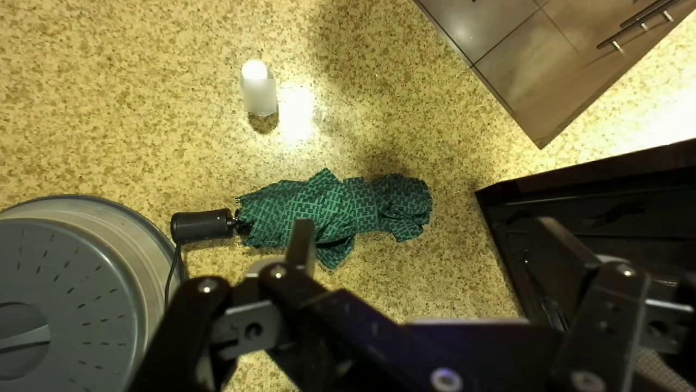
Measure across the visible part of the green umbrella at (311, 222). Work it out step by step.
Physical span ≈ 20.4 cm
Endpoints: (243, 242), (428, 191)
Span in the image = √((428 − 243)² + (242 − 191)²) = 192 px
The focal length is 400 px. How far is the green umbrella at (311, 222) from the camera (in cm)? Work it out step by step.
Depth = focal length × physical span / span in the image = 400 × 20.4 / 192 = 42.5 cm
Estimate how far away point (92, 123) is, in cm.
44.6
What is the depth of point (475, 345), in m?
0.090
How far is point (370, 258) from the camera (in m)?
0.470
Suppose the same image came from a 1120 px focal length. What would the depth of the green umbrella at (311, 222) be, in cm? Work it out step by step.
Depth = focal length × physical span / span in the image = 1120 × 20.4 / 192 = 119.0 cm
